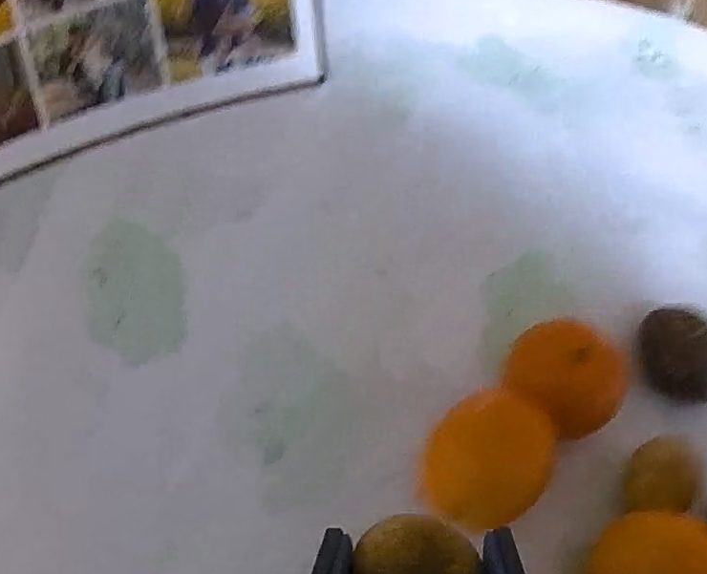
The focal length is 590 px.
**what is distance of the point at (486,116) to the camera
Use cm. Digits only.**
28.9

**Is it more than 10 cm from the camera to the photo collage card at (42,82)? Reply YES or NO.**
YES.

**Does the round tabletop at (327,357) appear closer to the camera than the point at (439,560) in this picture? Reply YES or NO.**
NO.

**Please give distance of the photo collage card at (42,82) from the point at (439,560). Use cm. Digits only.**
27.6

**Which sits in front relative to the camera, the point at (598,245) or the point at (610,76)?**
point at (598,245)

